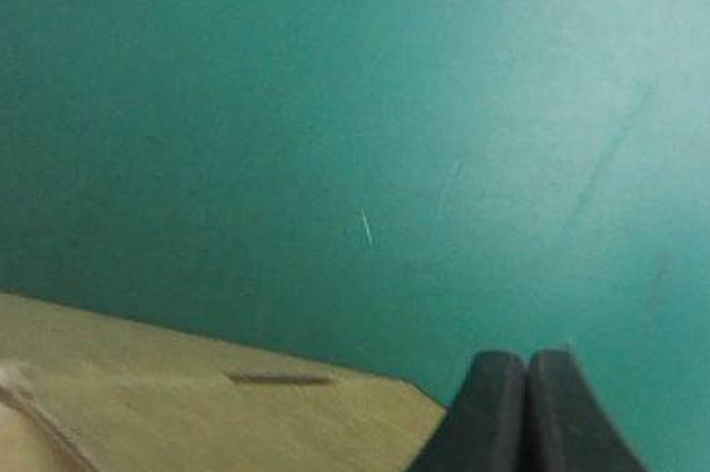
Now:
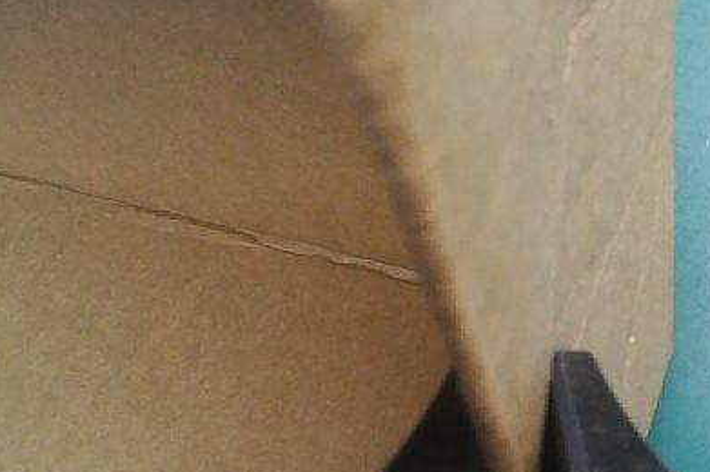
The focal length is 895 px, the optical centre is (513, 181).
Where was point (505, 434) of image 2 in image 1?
moved
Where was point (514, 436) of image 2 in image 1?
moved
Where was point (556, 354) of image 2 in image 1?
moved
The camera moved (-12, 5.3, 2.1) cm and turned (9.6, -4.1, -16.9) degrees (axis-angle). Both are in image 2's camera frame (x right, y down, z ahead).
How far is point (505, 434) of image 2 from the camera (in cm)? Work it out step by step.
In image 1: it moved, so can't triangulate
Depth: about 9.7 cm
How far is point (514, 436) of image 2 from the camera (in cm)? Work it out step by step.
In image 1: it moved, so can't triangulate
Depth: about 9.9 cm
